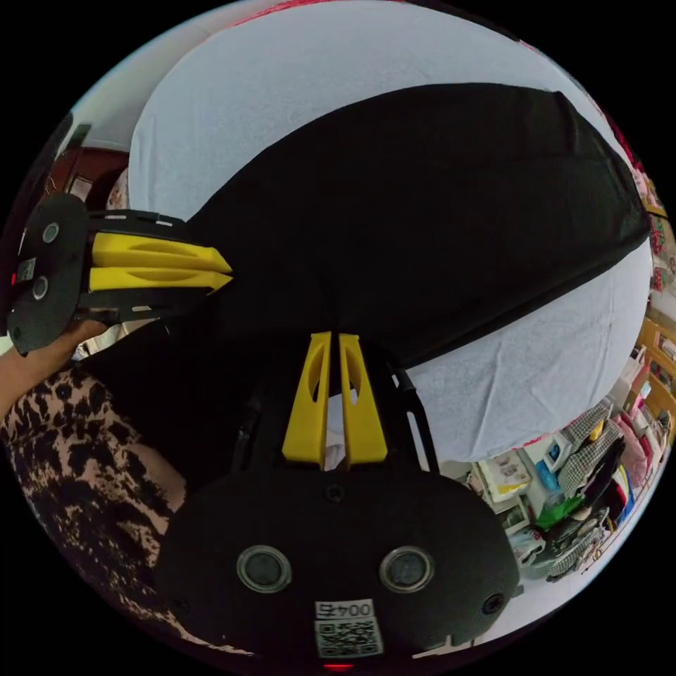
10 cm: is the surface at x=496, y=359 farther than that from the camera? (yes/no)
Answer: yes
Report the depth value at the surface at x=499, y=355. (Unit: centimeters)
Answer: Maybe 21.4 cm.
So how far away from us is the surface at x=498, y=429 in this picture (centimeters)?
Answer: Maybe 25.4 cm.
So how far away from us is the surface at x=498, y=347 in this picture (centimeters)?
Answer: Estimated at 20.9 cm.
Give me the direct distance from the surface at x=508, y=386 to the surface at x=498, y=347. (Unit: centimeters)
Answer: It's about 8.2 cm.
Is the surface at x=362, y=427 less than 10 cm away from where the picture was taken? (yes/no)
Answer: yes
